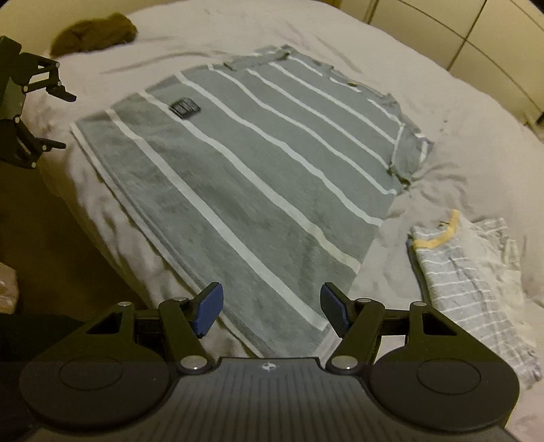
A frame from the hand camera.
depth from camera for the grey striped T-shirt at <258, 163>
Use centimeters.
From the viewpoint of this photo, the grey striped T-shirt at <258, 163> is 33.4 centimeters away.
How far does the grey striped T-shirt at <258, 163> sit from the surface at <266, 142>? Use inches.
A string stretched from the surface at <266, 142> to the grey striped T-shirt at <258, 163> would measure 1.8 inches.
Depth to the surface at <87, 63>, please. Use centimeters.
The estimated depth of the surface at <87, 63> from the camera is 42.9 centimeters.
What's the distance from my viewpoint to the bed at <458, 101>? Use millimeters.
The depth of the bed at <458, 101> is 576 millimeters.
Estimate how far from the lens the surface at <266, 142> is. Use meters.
Seen from the camera, the surface at <266, 142> lies at a depth of 0.358 meters.
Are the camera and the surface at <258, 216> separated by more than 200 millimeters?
Yes
